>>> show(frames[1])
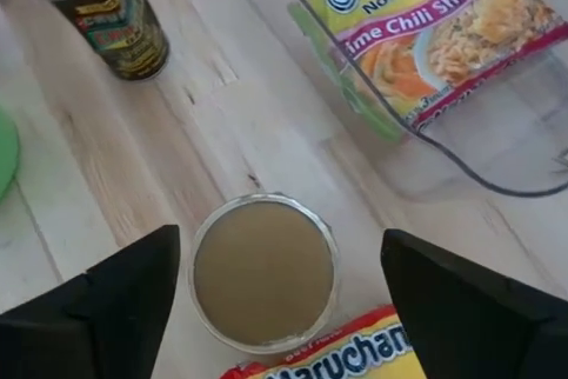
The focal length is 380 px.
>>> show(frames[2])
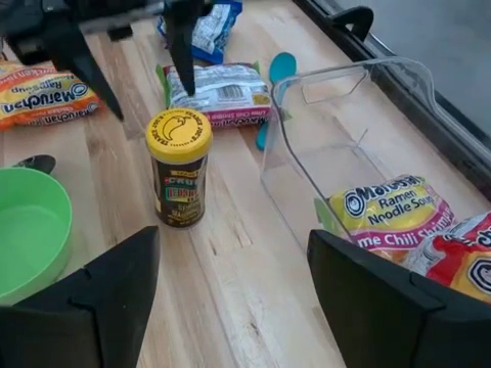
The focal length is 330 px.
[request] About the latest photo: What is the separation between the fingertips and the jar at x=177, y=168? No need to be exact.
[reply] 15 cm.
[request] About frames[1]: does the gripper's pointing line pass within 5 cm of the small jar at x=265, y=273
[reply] Yes.
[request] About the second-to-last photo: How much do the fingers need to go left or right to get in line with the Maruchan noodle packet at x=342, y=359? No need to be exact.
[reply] 4 cm to the right.
